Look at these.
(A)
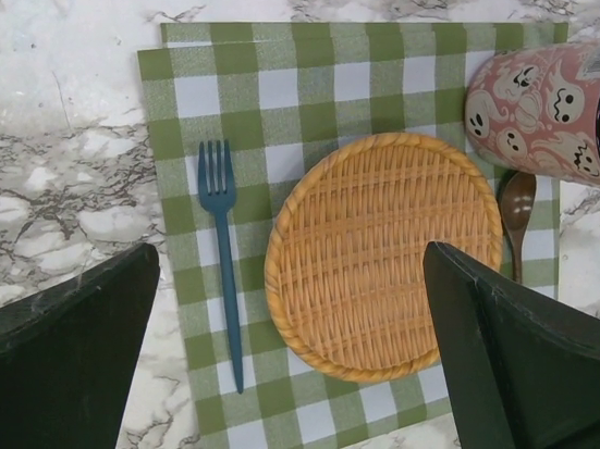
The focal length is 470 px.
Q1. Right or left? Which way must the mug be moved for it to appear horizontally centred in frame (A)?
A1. Left.

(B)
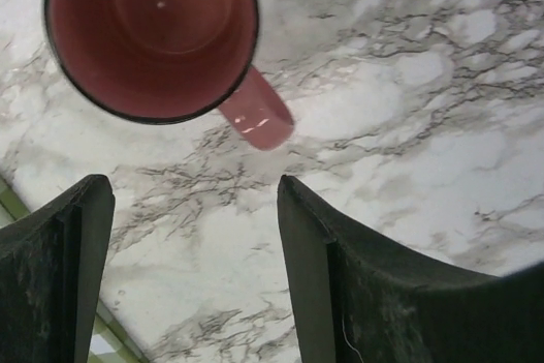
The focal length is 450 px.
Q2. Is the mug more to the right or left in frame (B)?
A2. Left.

